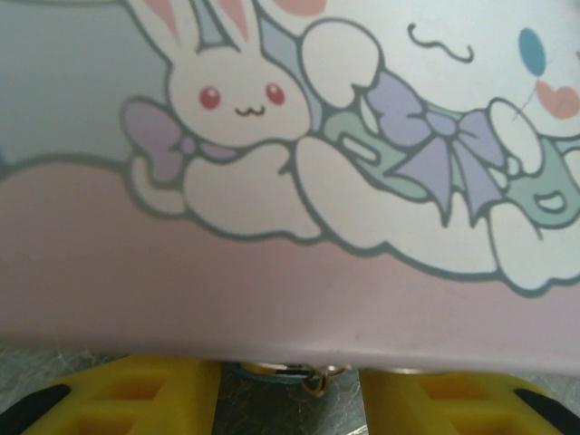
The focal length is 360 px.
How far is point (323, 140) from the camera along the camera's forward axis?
0.170 ft

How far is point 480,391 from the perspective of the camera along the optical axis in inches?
2.53

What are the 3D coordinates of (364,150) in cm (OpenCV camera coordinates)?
(1.2, -1.0, 5.3)

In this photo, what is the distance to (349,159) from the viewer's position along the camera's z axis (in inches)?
2.06

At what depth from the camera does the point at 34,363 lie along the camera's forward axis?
3.27 inches

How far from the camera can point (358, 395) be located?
0.11 m

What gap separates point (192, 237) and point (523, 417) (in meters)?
0.06

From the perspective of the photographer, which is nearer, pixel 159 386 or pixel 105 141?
pixel 105 141

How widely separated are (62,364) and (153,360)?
29mm

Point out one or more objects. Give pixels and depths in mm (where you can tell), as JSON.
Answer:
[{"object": "teal padlock", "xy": [270, 370]}, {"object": "cartoon-printed tin", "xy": [299, 181], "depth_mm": 50}]

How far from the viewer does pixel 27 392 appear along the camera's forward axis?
0.08 m

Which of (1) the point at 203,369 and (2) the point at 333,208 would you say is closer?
(2) the point at 333,208

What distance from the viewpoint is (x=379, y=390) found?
7.7 centimetres

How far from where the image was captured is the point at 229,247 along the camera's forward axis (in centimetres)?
4.7

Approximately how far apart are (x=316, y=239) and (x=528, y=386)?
0.05 meters

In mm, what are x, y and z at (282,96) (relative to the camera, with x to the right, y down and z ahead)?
(0, -18, 52)

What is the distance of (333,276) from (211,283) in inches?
0.66

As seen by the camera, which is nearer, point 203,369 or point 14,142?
point 14,142
